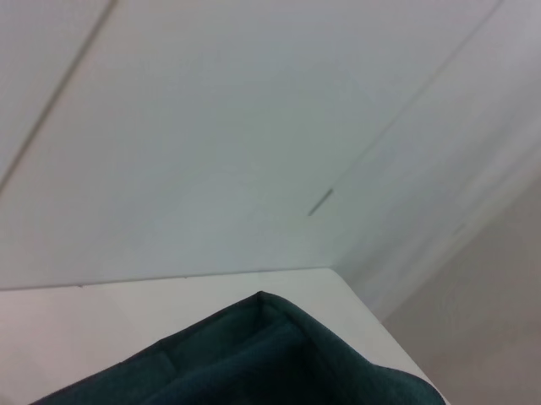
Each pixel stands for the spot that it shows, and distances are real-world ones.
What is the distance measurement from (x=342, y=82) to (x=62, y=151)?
0.243m

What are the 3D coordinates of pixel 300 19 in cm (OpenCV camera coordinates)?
(2.4, -12.7, 35.5)

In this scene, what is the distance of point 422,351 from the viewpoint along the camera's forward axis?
5.373 ft

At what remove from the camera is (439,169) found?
80.6cm

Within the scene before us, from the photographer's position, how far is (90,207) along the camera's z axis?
36.6 centimetres

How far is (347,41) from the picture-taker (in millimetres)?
406

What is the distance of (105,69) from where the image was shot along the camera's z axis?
11.35 inches

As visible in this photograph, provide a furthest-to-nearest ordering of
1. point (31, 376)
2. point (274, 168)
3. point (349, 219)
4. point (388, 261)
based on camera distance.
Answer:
point (388, 261)
point (349, 219)
point (274, 168)
point (31, 376)

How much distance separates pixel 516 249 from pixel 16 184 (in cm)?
149.8

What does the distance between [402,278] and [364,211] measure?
63.9 centimetres

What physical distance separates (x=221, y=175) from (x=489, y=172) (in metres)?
0.758

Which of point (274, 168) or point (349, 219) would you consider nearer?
point (274, 168)

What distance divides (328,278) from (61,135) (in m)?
0.570

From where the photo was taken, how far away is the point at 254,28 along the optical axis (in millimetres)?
334

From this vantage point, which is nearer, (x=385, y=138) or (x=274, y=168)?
(x=274, y=168)

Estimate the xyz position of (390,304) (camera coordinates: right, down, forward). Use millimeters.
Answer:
(364, 290, 1510)

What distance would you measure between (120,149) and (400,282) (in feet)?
3.677

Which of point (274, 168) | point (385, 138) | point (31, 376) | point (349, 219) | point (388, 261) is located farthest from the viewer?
point (388, 261)

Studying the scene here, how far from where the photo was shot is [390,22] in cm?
42.3

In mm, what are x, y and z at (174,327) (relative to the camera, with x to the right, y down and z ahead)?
(-83, 113, 474)

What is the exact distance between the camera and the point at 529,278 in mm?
1495

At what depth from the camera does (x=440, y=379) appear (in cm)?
160.6
